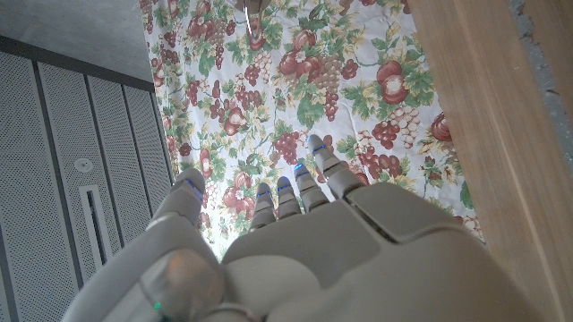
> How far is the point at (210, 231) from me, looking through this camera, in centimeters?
Roughly 68.4 cm from the viewpoint.
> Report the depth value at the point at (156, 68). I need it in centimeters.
80.3 cm from the camera.
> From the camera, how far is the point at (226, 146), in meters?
It's roughly 0.664 m from the lens.
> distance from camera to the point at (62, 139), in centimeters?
Its depth is about 102.2 cm.
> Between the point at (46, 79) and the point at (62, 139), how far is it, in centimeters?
~30.6 cm
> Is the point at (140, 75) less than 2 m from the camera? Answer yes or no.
yes
